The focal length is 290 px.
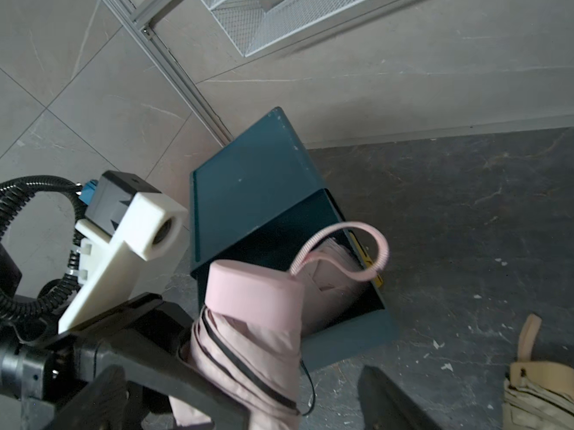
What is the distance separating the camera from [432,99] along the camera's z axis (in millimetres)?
553

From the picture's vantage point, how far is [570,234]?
39.8 cm

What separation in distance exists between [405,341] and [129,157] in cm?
67.5

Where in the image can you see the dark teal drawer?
(353,334)

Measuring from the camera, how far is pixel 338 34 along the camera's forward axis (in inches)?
20.52

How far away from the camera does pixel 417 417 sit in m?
0.076

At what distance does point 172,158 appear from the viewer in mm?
770

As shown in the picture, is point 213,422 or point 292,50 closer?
point 213,422

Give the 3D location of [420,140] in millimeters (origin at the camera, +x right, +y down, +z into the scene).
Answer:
(243, -130, 583)

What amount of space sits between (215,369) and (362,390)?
0.250ft

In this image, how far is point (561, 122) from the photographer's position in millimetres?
480

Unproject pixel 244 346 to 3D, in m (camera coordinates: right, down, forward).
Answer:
(-0.022, 0.060, 0.141)

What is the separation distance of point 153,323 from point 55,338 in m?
0.055

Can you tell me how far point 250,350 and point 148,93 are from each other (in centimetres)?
74.8

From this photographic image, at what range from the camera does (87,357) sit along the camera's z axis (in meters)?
0.131

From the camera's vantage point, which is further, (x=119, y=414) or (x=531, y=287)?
(x=531, y=287)

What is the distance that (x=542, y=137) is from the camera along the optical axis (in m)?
0.480

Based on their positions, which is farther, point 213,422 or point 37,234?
point 37,234
